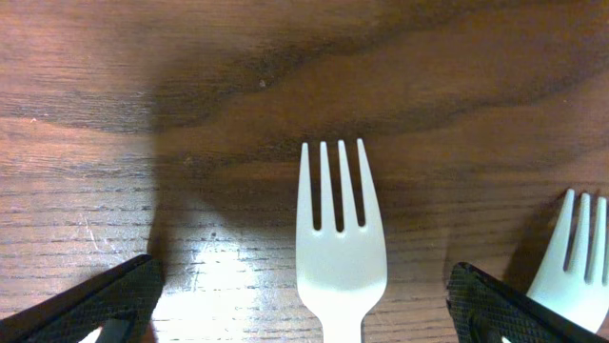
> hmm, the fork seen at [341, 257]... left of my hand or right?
Right, as far as I can tell.
